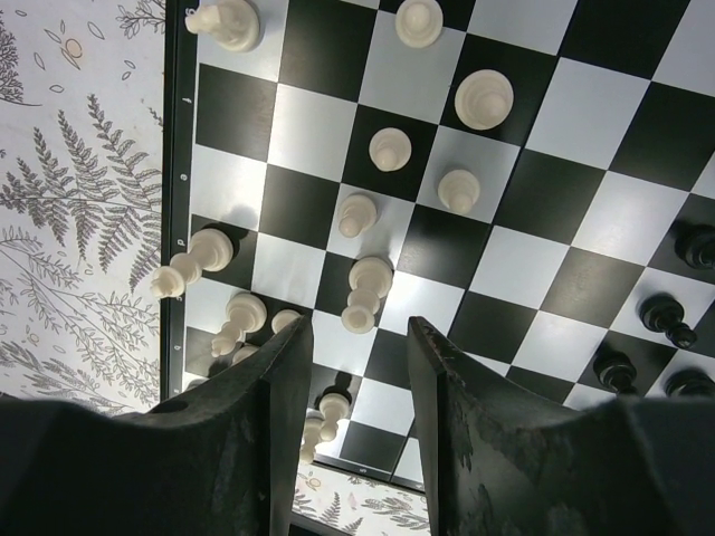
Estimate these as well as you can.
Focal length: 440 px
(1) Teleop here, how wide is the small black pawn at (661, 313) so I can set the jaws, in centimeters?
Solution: 1.3 cm.
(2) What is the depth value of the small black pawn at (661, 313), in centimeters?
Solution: 17.4 cm.
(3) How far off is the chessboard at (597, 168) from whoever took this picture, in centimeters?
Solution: 16.1 cm.
